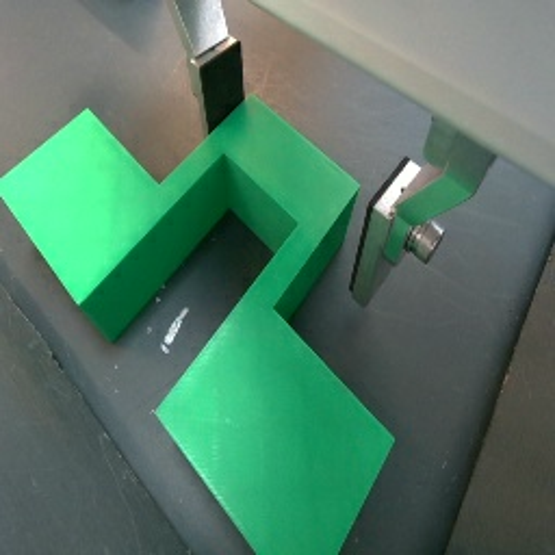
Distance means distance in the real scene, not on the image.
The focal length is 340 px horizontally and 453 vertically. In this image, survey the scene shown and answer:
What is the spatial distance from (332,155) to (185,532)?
14.9 centimetres

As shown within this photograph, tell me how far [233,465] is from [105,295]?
6.7 centimetres

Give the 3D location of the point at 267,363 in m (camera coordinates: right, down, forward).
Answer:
(-0.001, 0.021, 0.111)

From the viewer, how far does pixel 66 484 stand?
106 mm

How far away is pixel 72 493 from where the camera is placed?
0.105 m

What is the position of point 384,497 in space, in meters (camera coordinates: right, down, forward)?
(0.042, 0.062, 0.125)

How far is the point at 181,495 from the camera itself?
4.88 inches

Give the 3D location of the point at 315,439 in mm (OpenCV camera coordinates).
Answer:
(13, 37, 103)

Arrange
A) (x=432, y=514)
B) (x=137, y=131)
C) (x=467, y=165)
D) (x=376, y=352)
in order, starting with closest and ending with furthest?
(x=467, y=165)
(x=432, y=514)
(x=376, y=352)
(x=137, y=131)

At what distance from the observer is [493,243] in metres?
0.166

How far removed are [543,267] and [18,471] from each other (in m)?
0.221

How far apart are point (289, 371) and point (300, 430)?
1.4 cm

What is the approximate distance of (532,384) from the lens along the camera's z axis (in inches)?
4.97

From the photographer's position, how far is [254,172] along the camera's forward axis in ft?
0.459

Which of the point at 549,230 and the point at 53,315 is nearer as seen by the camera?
the point at 53,315

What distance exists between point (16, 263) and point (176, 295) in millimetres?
78

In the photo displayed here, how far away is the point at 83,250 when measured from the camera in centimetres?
12.4

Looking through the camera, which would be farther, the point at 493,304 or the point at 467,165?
the point at 493,304

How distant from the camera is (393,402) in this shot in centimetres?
13.7

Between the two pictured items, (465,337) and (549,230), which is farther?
(549,230)

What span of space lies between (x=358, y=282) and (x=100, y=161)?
0.114 meters

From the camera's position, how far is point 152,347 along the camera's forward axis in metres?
0.144

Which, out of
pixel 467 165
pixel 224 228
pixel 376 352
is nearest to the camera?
pixel 467 165
